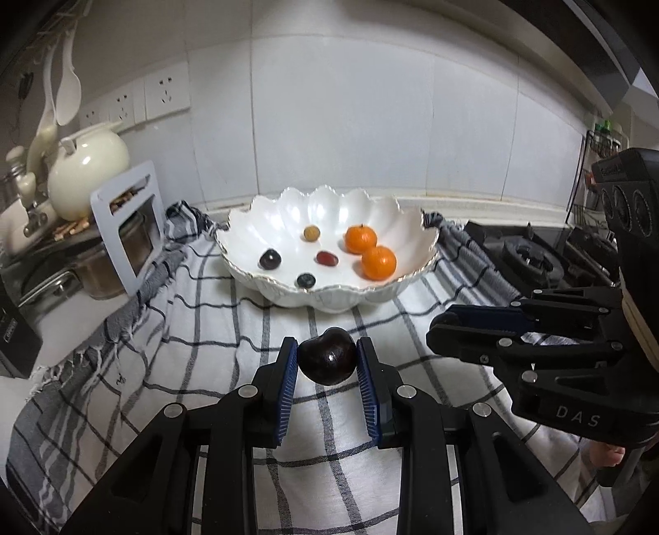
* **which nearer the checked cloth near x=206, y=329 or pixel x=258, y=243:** The checked cloth near x=206, y=329.
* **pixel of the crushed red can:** Not in view.
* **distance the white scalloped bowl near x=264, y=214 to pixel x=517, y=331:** 366 mm.
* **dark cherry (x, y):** x=328, y=361
